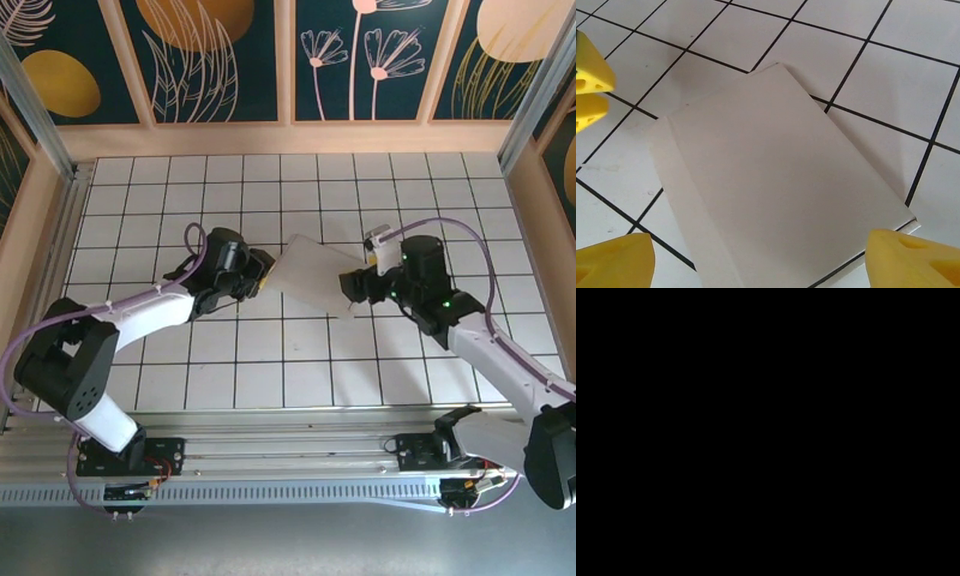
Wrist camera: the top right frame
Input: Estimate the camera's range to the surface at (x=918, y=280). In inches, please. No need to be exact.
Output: 3
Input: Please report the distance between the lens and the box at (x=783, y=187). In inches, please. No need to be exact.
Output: 10
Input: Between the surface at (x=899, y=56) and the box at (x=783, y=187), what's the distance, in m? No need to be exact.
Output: 0.20
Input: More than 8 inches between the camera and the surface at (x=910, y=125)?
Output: yes
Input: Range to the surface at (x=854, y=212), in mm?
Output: 250
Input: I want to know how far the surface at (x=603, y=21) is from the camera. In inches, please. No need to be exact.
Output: 17
